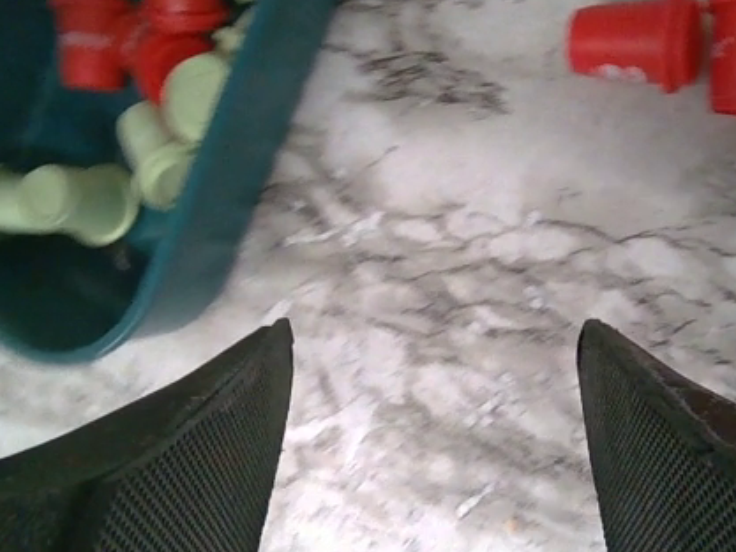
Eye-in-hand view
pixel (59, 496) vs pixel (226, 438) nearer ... pixel (59, 496)
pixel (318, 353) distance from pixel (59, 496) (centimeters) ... 23.6
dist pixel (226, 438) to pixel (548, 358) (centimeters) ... 17.9
